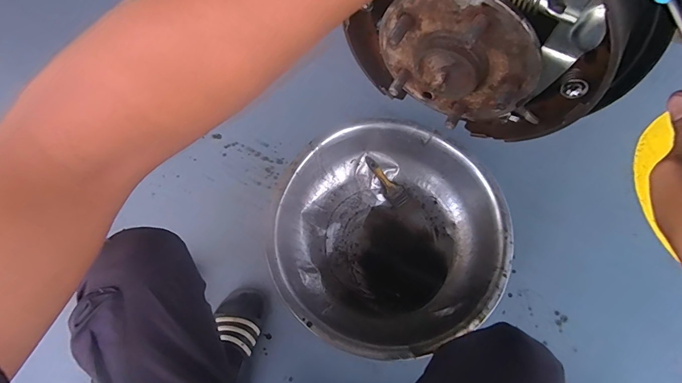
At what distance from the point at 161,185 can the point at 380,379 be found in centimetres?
72.9

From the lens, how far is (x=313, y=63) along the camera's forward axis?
1080 mm

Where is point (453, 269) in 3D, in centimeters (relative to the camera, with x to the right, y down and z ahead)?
(26.2, 18.3, 87.5)

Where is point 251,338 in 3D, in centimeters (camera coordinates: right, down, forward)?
(-19.4, 32.0, 81.8)

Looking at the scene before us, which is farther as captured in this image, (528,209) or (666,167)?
(528,209)

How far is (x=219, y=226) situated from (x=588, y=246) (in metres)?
0.913

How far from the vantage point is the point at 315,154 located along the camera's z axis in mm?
852

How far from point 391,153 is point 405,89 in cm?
57.0

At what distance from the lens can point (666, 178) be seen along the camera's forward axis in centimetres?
21.7

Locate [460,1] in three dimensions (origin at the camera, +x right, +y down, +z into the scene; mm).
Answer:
(93, -147, 291)

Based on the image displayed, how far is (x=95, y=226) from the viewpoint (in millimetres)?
178

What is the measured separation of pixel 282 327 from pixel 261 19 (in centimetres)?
78.2

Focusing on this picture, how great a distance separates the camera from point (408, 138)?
0.900 meters

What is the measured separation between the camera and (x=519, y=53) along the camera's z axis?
0.301 meters

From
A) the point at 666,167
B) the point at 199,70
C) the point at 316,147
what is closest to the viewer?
the point at 199,70

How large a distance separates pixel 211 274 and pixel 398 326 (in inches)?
17.79

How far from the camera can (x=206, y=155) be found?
1029mm

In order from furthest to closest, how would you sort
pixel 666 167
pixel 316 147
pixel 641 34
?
pixel 316 147 > pixel 641 34 > pixel 666 167

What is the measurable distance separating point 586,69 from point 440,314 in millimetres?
620

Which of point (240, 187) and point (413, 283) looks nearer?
point (413, 283)

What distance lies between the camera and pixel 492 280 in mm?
754

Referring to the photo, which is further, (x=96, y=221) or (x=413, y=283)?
(x=413, y=283)

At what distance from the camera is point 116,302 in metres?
0.386
